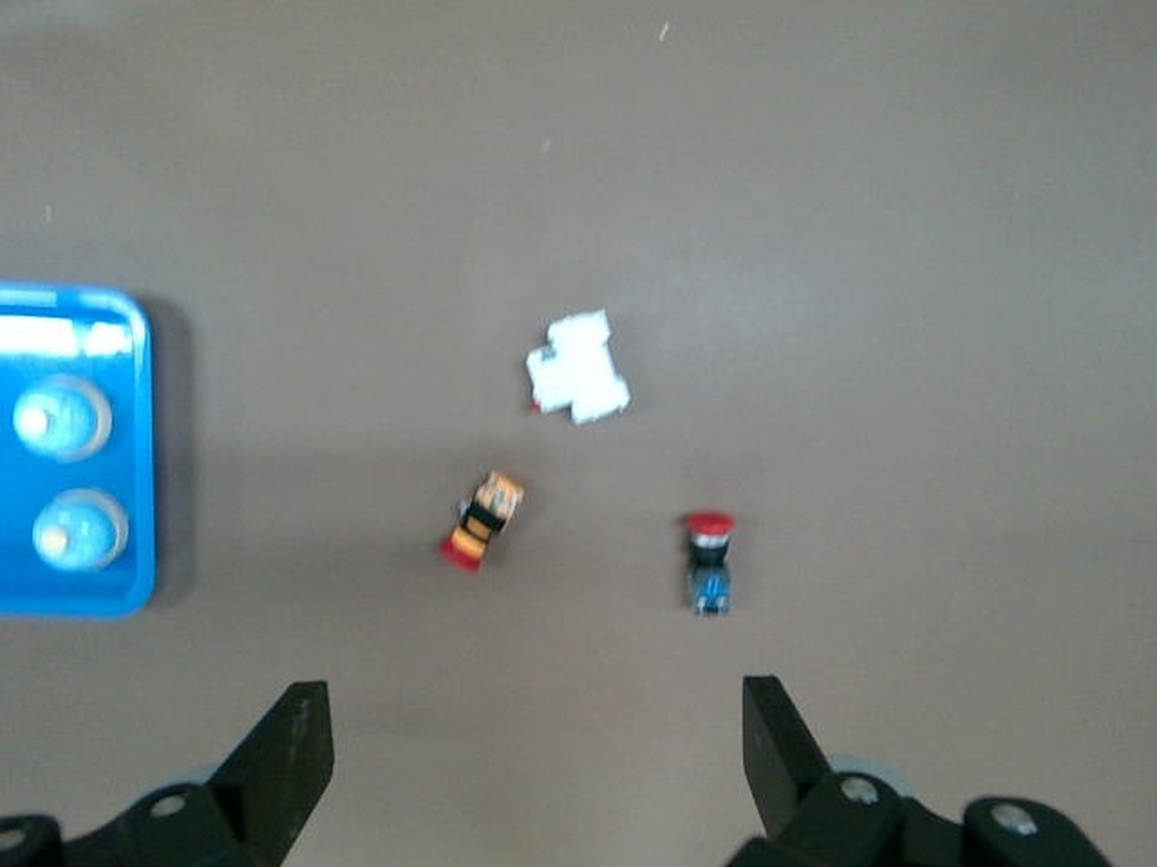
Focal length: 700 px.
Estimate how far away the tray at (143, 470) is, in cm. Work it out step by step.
Real span ≈ 26.5 cm
Opposite edges: (78, 286), (78, 616)
Span in pixels = 616 − 286 = 330 px
Depth = focal length × real span / span in pixels = 700 × 26.5 / 330 = 56.2 cm
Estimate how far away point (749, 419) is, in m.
0.579
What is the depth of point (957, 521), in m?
0.589
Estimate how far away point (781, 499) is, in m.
0.586
